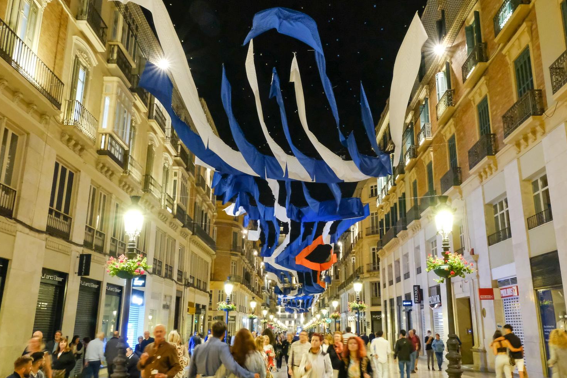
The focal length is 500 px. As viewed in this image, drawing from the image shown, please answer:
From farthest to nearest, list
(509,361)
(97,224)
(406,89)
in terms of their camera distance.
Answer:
(97,224) > (509,361) > (406,89)

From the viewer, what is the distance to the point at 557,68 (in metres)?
13.7

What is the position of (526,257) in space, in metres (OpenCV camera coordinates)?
(7.87, 2.23, 15.86)

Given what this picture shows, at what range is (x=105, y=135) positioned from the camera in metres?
19.6

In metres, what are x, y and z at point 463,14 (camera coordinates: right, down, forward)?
(8.16, -7.91, 22.15)

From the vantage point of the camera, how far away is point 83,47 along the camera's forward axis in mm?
18243

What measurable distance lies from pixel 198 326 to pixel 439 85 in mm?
25782

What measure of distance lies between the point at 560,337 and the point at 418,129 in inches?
898

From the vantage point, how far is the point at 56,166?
663 inches

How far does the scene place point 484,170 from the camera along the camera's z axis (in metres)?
19.5

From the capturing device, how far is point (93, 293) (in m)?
19.8

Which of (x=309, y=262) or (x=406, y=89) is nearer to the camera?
(x=406, y=89)

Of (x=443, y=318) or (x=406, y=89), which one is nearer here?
(x=406, y=89)

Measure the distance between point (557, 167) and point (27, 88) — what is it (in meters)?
14.7

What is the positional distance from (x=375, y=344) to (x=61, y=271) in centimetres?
1009

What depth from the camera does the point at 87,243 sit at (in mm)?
18850

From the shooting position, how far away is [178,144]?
31863mm

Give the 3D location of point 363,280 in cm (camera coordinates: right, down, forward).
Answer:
(786, 898, 4936)

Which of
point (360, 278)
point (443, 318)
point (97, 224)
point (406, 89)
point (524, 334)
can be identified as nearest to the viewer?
point (406, 89)

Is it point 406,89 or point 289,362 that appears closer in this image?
point 406,89

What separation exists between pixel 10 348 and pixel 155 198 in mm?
13424

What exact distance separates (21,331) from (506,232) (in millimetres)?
15816

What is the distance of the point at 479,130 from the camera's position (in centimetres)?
2043
